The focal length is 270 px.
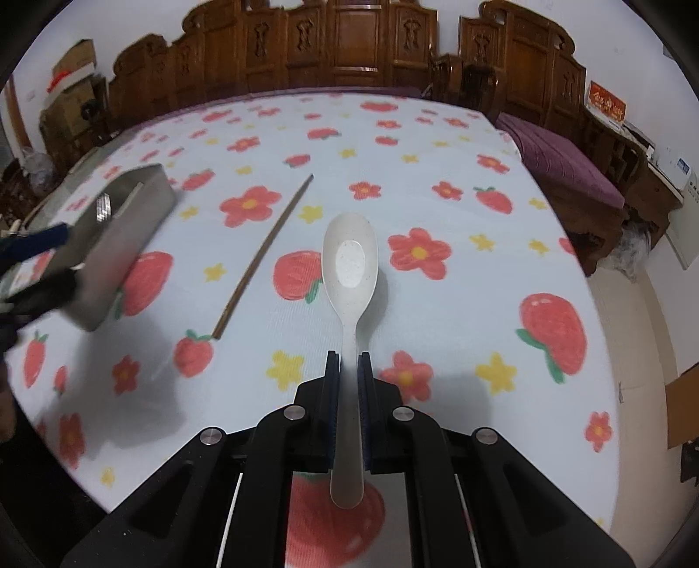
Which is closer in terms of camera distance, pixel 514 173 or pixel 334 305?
pixel 334 305

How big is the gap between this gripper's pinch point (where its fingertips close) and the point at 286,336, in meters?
0.066

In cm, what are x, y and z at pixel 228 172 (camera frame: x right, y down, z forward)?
(-16.0, -16.3, 30.7)

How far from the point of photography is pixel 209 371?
16.3 centimetres

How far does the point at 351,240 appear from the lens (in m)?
0.161

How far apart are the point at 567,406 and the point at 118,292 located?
414 mm

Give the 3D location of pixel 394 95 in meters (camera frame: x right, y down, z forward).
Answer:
(0.184, -0.793, 0.844)

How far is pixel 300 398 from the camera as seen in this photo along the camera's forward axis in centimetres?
9.1

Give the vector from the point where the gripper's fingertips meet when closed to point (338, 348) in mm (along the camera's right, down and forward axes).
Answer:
(-7, -1, 44)

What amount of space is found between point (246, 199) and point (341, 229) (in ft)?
0.528

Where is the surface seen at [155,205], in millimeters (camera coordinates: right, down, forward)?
(-219, -102, 237)

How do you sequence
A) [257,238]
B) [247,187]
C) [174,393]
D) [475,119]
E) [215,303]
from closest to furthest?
[174,393] < [215,303] < [257,238] < [247,187] < [475,119]

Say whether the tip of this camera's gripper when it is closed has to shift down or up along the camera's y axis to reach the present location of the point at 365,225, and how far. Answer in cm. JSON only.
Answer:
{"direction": "up", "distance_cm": 7.9}

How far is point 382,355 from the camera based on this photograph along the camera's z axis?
0.559ft

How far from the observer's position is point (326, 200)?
260mm

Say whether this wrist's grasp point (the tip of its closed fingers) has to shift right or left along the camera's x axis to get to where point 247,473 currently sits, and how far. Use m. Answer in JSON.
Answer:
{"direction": "left", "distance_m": 0.026}

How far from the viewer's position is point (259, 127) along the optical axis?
0.397 m

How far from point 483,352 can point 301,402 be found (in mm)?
137

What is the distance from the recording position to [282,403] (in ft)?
0.502

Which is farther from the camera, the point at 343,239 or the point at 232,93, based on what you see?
the point at 232,93

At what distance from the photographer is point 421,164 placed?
0.306 metres

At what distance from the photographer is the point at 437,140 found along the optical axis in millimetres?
355

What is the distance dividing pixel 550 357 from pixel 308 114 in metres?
0.528

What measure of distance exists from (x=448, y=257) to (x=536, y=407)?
0.142 meters

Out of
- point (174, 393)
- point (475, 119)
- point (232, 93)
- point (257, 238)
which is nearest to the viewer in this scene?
point (174, 393)

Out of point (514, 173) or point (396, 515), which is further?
point (514, 173)

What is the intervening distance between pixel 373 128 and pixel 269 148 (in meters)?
0.168
